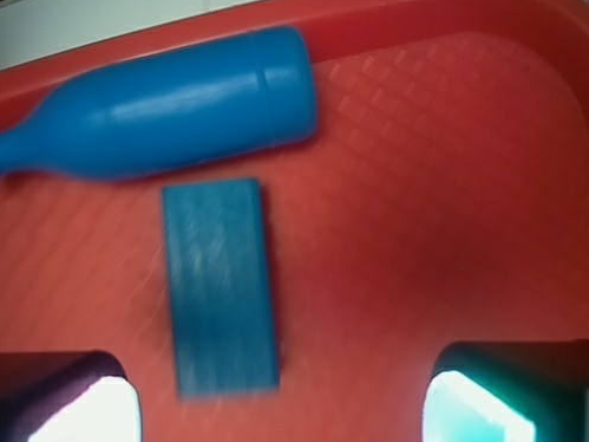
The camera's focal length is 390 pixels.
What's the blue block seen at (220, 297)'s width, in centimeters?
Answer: 2.9 cm
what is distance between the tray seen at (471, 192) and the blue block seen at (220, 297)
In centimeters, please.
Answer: 8.8 cm
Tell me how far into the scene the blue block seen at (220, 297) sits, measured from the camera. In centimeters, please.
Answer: 11.4 cm
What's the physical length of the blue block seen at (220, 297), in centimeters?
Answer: 6.2 cm
